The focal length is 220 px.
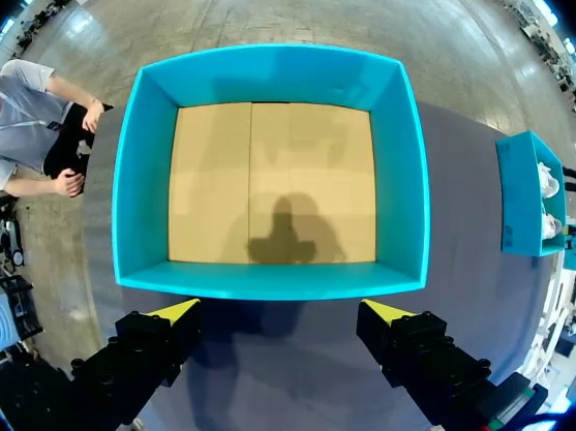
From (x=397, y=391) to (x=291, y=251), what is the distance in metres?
0.442

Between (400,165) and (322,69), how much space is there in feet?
0.568

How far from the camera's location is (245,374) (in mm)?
336

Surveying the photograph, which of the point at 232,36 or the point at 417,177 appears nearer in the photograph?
the point at 417,177

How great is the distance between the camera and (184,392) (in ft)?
1.077

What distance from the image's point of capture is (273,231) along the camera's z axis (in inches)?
13.41

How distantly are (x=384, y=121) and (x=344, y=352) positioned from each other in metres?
0.411

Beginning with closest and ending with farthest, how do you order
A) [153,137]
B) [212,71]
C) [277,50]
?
[277,50], [212,71], [153,137]

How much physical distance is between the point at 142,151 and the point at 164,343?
10.99 inches

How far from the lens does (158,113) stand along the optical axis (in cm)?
27.8

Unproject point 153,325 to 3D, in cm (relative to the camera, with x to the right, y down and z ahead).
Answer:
(-5.3, 4.4, 6.7)

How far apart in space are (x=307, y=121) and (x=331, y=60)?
0.410 feet

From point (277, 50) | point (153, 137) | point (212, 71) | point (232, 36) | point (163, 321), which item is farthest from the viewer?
point (232, 36)

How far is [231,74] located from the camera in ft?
0.874

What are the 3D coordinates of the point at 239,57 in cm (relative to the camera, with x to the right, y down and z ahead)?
(-6.2, -21.1, 23.0)

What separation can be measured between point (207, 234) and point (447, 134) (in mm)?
526

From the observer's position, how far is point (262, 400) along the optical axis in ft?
1.096

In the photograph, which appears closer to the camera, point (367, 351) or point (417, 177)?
point (417, 177)

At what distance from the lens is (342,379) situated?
0.341m

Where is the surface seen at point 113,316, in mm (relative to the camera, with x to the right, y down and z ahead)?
(-387, 223, 331)

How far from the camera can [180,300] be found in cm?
33.7

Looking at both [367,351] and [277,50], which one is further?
[367,351]

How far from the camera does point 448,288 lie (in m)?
0.354
